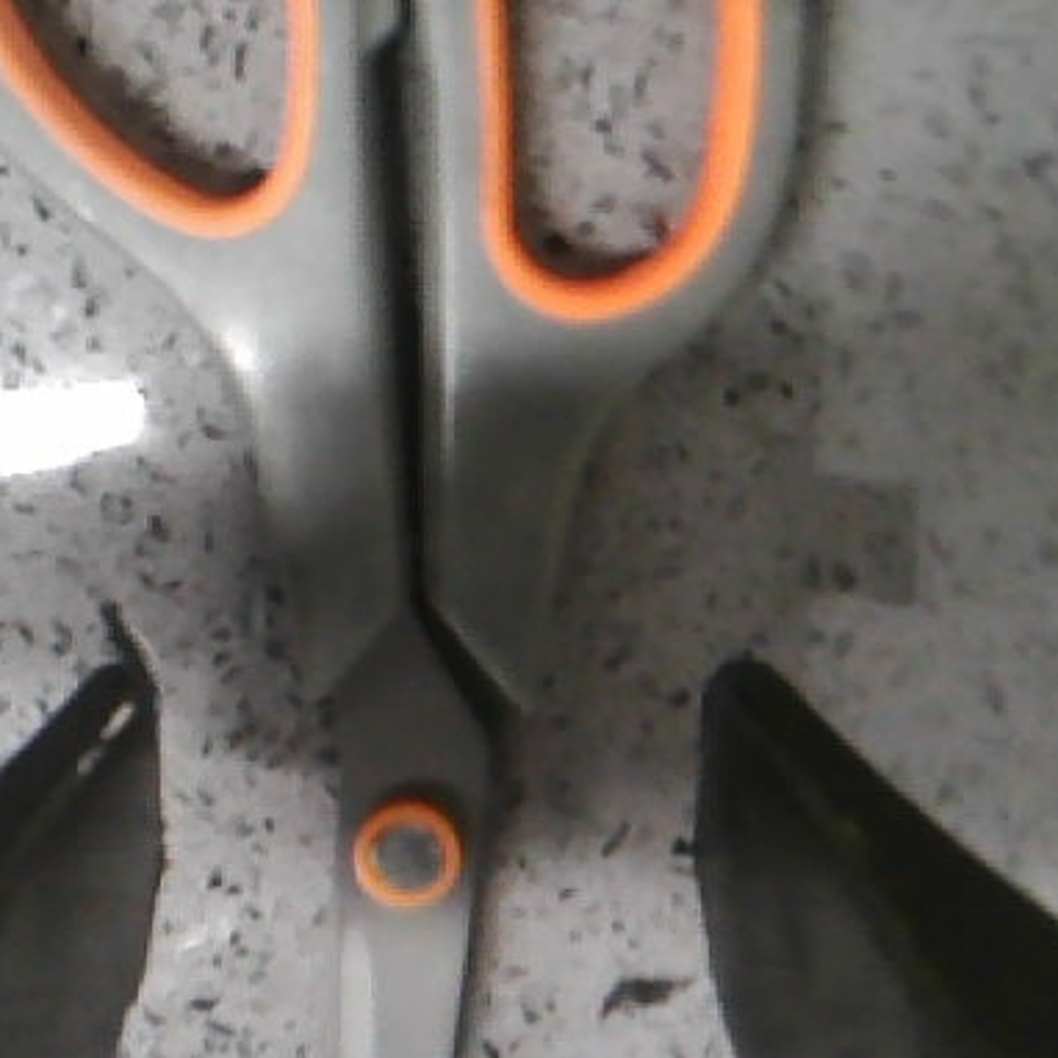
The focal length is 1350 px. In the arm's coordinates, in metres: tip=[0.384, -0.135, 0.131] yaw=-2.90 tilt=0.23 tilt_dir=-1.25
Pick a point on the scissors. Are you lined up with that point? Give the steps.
Scissors: at (427, 405)
Where the gripper would land: (450, 696)
Offset right in the picture ~ -0.001 m
Offset up in the picture ~ 0.029 m
Picture right, in the arm's axes = (cos(yaw), sin(yaw)) = (cos(-2.90), sin(-2.90)) = (-0.971, -0.239)
Picture up, in the arm's axes = (-sin(yaw), cos(yaw)) = (0.239, -0.971)
Move = offset right * picture right + offset up * picture up = -0.001 * (-0.971, -0.239) + 0.029 * (0.239, -0.971) = (0.008, -0.028) m
Target = tip + move = (0.384, -0.135) + (0.008, -0.028) = (0.392, -0.163) m
Distance to move = sqrt(0.008**2 + (-0.028)**2) = 0.029 m
Lined up (within 0.02 m)? 0.029 >= 0.02, so no
